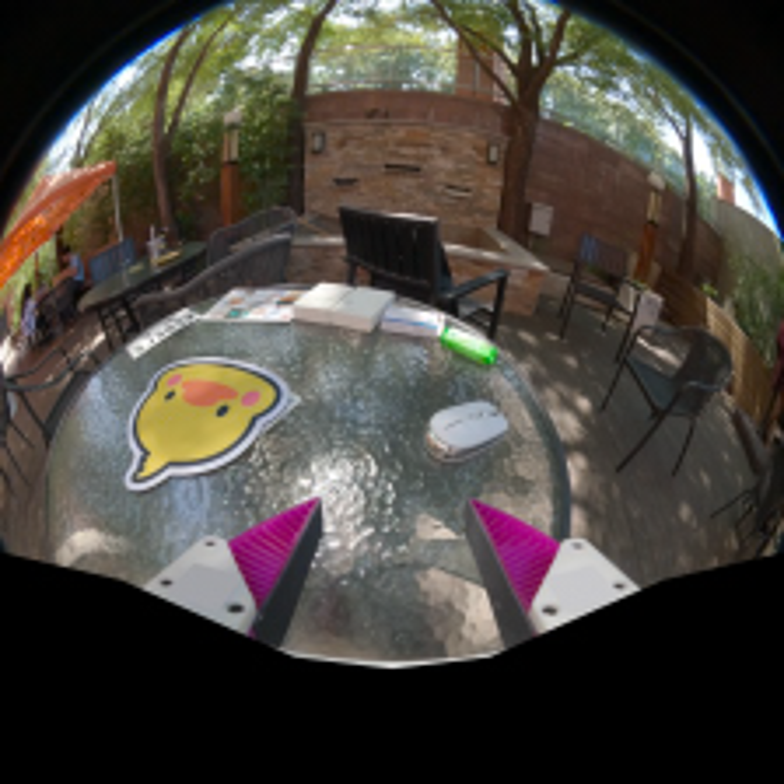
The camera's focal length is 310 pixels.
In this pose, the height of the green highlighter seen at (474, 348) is 0.017 m.
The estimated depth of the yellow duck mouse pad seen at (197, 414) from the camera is 0.324 m.
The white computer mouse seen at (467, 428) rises 0.021 m from the table.
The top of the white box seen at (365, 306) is 0.029 m above the table.
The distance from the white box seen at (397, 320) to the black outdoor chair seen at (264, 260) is 0.580 m.
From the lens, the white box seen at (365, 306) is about 0.515 m away.
